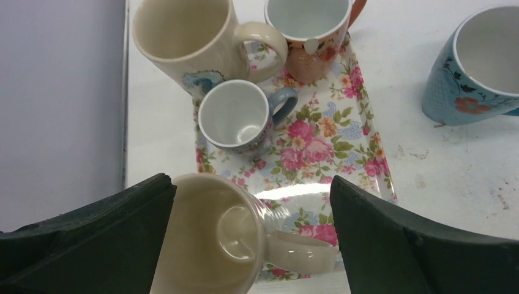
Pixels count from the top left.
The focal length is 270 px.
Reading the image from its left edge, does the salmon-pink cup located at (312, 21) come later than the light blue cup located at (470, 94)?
no
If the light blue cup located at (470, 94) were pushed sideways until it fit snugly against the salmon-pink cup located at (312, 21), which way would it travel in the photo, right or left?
left
